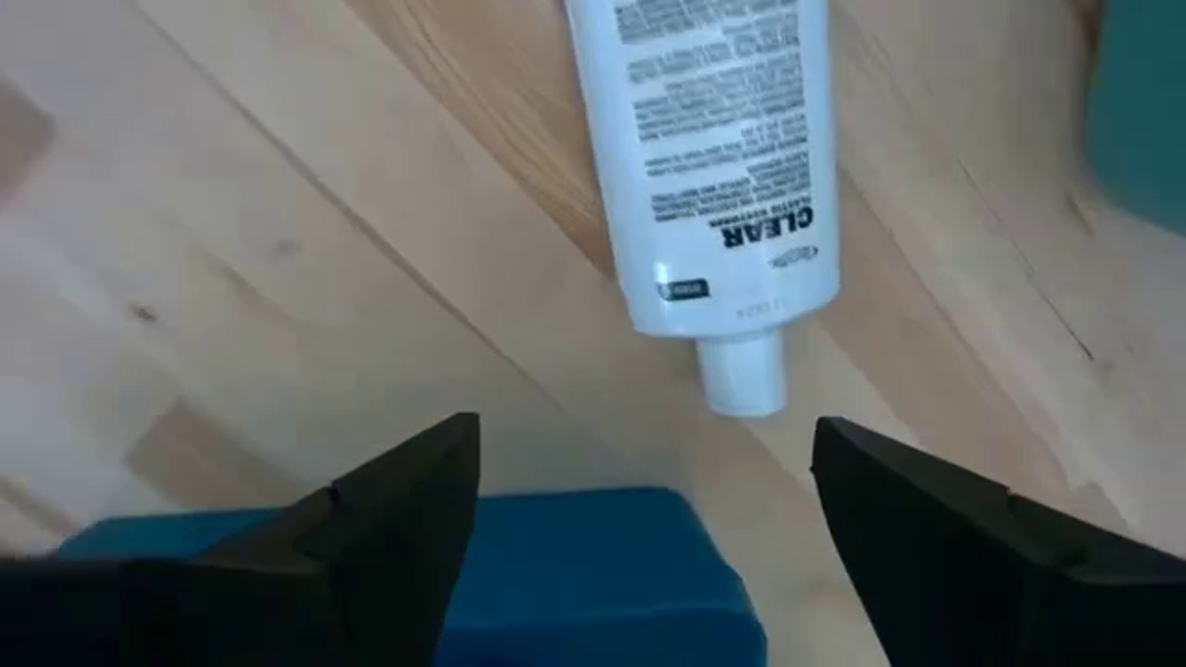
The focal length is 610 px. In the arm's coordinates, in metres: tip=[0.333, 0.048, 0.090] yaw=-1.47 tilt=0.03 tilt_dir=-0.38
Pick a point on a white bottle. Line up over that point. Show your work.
White bottle: pixel (705, 139)
Spot straight below the gripper: (624, 311)
Offset right in the picture ≈ 0.019 m
Offset up in the picture ≈ 0.050 m
Picture right, in the arm's axes = (cos(yaw), sin(yaw)) = (cos(-1.47), sin(-1.47)) = (0.101, -0.995)
Picture up, in the arm's axes = (-sin(yaw), cos(yaw)) = (0.995, 0.101)
Move = offset right * picture right + offset up * picture up = 0.019 * (0.101, -0.995) + 0.050 * (0.995, 0.101) = (0.052, -0.014) m
Target = tip + move = (0.333, 0.048) + (0.052, -0.014) = (0.385, 0.034) m
Distance to move = sqrt(0.052^2 + (-0.014)^2) = 0.054 m
Lined up before moving (within 0.02 m)? 0.054 >= 0.02, so no
